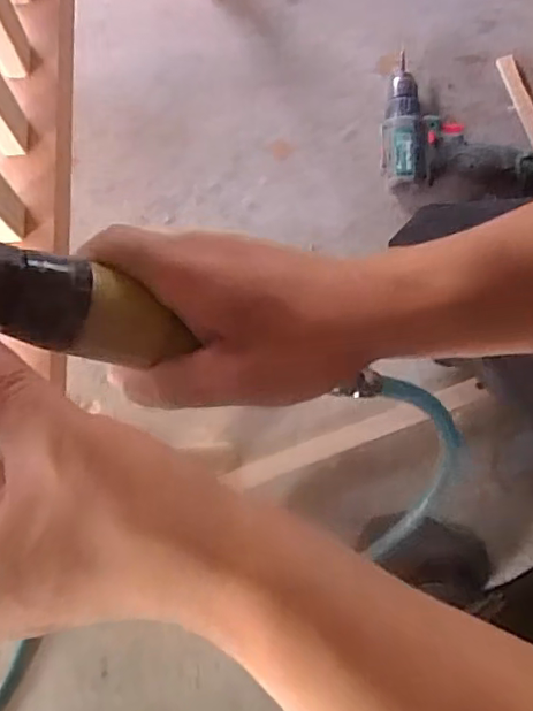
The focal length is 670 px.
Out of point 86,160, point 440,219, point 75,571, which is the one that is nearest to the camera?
point 75,571

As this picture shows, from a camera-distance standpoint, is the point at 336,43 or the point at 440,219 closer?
the point at 440,219

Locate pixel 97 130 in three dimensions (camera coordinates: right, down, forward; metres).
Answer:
(-0.233, -0.311, 0.921)

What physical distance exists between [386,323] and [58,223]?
320 mm

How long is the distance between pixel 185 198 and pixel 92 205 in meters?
0.126

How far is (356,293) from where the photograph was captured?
285 millimetres

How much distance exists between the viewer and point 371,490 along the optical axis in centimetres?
78.7

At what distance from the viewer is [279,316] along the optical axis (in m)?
0.281

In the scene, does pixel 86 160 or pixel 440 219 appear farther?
pixel 86 160

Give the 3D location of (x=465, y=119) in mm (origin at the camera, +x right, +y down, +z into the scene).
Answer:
(259, -308, 840)

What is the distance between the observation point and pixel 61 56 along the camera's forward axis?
1.782 ft

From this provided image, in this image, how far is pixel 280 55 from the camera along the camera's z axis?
2.953ft

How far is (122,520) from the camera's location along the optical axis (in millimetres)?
229

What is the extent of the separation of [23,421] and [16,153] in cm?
35.5

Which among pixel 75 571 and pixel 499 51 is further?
pixel 499 51

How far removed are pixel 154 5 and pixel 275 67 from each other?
0.198 m

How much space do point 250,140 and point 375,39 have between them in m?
0.218

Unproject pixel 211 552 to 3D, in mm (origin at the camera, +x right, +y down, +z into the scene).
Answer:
(-18, 64, 231)

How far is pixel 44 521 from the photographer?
0.227 metres

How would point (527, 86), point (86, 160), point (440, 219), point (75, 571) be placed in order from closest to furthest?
point (75, 571)
point (440, 219)
point (527, 86)
point (86, 160)

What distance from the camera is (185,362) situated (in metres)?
0.305

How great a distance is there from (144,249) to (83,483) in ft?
0.345

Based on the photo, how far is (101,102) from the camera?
3.042 ft
